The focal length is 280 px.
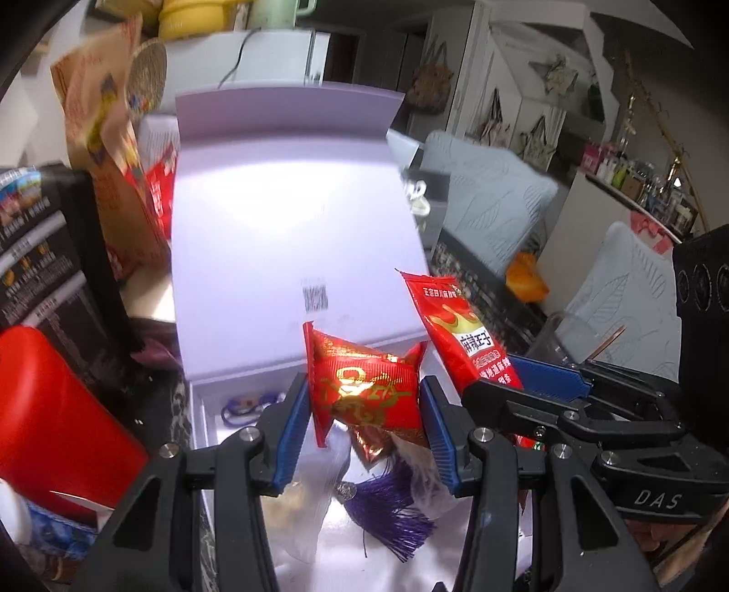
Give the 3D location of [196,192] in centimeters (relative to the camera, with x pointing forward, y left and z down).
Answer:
(19.2, 14.1, -9.8)

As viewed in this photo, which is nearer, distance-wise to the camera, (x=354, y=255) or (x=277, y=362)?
(x=277, y=362)

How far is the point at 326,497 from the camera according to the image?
0.576 feet

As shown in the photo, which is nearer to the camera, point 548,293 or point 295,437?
point 295,437

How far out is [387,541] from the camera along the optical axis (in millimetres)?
155

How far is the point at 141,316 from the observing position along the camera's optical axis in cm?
19.0

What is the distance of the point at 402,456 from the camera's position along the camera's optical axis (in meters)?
0.203

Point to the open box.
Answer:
[201,437]

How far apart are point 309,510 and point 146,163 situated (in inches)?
17.66

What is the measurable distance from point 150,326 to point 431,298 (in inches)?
9.25

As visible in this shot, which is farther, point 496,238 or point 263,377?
point 496,238

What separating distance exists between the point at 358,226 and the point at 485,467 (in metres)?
0.216

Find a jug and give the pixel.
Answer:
(50, 410)

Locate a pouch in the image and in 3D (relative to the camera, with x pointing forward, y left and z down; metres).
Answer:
[365, 392], at (0.098, -0.001, 0.031)

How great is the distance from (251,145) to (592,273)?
66.6 centimetres

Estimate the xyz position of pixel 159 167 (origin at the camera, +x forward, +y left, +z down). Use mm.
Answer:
(260, 267, -184)

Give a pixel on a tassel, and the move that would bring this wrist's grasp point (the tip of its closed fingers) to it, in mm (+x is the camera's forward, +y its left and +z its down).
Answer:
(387, 510), offset (42, -19, 120)

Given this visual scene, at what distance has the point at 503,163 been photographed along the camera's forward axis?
1.928ft

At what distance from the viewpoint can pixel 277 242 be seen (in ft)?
0.696

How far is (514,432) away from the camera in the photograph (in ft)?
0.304

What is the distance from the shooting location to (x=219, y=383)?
0.602 feet
